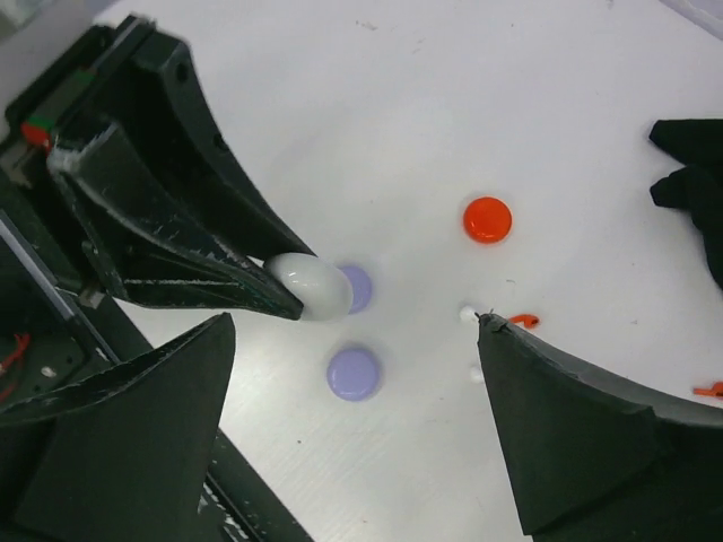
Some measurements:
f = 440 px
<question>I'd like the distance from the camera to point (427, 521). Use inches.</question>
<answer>15.5 in.</answer>
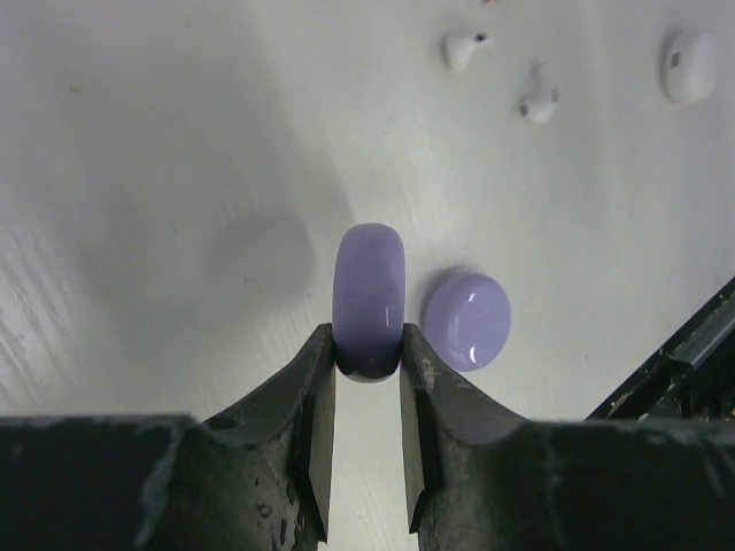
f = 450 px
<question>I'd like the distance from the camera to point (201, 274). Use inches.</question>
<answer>6.3 in.</answer>
